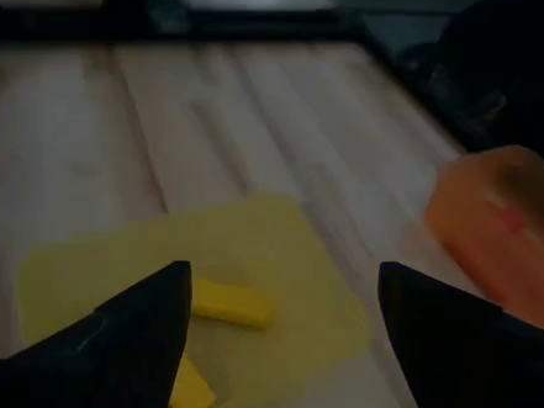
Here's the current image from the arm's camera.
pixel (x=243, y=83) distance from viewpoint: 0.503 m
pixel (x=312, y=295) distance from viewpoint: 0.323 m
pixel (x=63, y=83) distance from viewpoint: 0.425 m
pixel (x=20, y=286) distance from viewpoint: 0.269 m
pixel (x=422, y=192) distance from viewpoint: 0.442 m
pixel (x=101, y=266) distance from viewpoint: 0.294 m
